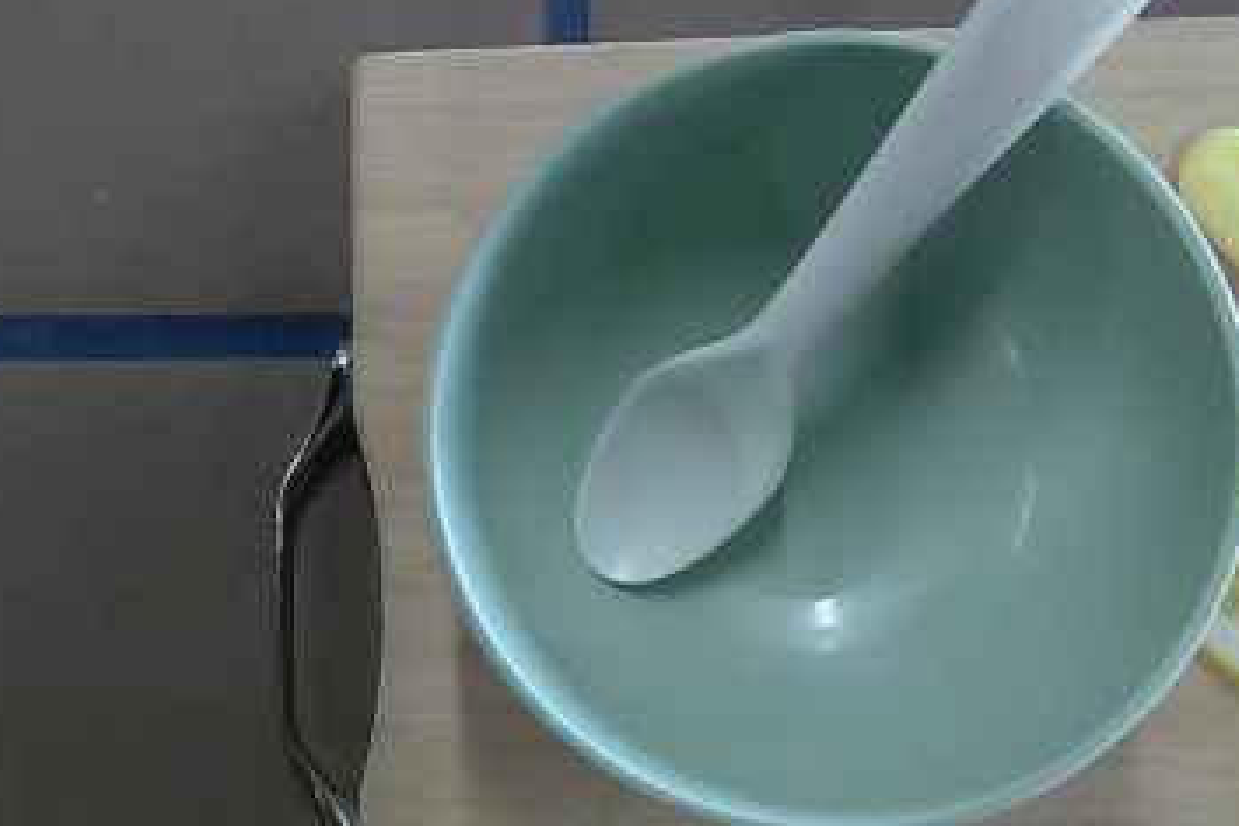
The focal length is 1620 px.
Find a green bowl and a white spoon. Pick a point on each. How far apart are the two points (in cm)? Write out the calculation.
Green bowl: pixel (985, 568), depth ≈ 30.6 cm
White spoon: pixel (698, 446), depth ≈ 30.9 cm
Offset across the image ≈ 5.9 cm
Depth offset = 30.9 − 30.6 = 0.3 cm
Total distance = √(offset across the image² + depth offset²) = √(5.9² + 0.3²) = 5.9 cm
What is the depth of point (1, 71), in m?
0.374
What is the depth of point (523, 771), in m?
0.342
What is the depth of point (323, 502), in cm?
36.4
